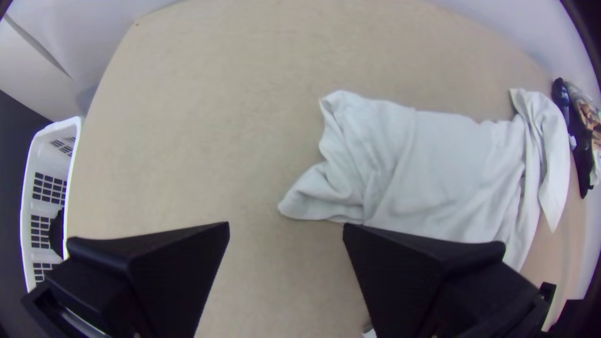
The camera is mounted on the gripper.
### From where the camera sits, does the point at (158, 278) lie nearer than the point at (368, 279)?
Yes

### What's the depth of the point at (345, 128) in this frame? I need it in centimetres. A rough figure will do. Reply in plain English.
Relative to the camera, the point at (345, 128) sits at a depth of 16 cm.

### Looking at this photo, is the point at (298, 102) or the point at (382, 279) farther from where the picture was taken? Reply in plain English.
Between the point at (298, 102) and the point at (382, 279), the object deeper in the scene is the point at (298, 102).

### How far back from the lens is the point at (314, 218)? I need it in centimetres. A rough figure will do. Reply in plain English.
The camera sees the point at (314, 218) at a depth of 17 cm.

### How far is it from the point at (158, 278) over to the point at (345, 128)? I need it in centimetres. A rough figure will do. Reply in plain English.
The 3D distance between the point at (158, 278) and the point at (345, 128) comes to 15 cm.

